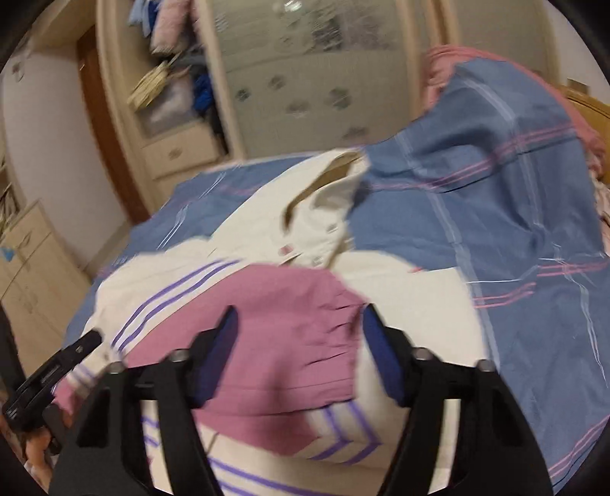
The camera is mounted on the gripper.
**Question:** What's the range from the camera to the spot at pixel (x=201, y=205), in mm?
**Answer:** 554

**Question:** What's the distance from my viewpoint to the spot at pixel (x=437, y=256), in mm?
**Answer:** 327

**Question:** Range to the spot at pixel (x=373, y=150), in mm?
**Answer:** 685

**Question:** Please report the distance between the lens and the spot at pixel (x=185, y=110). Report lengths in mm.
**Answer:** 862

**Question:** What is the Euclidean distance between the spot at pixel (x=212, y=367) and the spot at pixel (x=173, y=115), in mm?
**Answer:** 1206

**Question:** The spot at pixel (x=212, y=367) — depth, in mm?
**Answer:** 77

**Question:** How far away does the spot at pixel (x=400, y=121) sit from the point where this was shot, in mm?
**Answer:** 813

**Question:** depth of the spot at pixel (x=173, y=115)
Report lengths in mm.
**Answer:** 874

